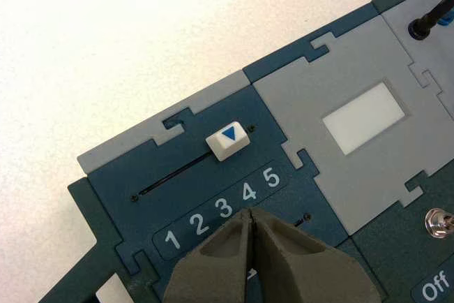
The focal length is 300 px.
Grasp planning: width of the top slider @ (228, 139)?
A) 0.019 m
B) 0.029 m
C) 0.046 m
A

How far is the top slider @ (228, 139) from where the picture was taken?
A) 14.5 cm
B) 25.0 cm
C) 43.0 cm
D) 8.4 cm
A

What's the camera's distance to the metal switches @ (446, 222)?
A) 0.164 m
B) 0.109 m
A

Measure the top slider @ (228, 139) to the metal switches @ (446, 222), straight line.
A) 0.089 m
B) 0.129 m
B

